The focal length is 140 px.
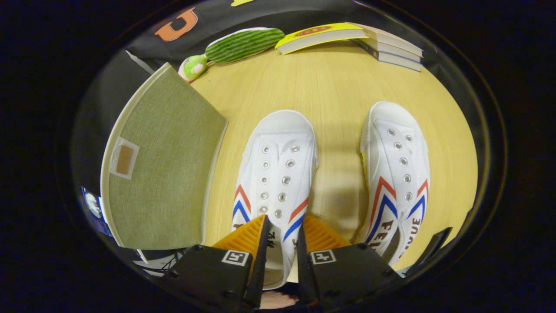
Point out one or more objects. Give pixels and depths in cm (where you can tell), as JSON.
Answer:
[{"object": "books", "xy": [347, 34]}, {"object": "green striped plush toy", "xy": [234, 45]}, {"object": "green fabric box", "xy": [160, 165], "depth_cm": 12.5}]

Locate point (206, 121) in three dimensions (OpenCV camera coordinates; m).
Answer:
(-0.118, -0.071, 0.191)

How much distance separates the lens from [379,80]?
0.638 feet

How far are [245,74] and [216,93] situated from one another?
97 mm

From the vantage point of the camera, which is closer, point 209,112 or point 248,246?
point 248,246

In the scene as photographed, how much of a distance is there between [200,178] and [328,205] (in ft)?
0.622

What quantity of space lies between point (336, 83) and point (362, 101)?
0.225ft

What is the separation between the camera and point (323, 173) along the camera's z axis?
17.5 centimetres

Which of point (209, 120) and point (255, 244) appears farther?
point (209, 120)

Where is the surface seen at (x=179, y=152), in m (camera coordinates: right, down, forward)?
(-0.136, -0.015, 0.152)

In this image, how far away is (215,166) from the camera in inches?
8.97

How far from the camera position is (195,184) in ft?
0.609

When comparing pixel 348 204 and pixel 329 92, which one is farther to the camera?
pixel 329 92

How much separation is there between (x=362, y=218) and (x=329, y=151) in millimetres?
110

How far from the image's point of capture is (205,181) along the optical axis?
20.7cm

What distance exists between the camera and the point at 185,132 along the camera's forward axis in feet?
0.514

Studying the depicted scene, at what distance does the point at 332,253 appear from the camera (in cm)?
6.1

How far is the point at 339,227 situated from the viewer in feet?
0.483
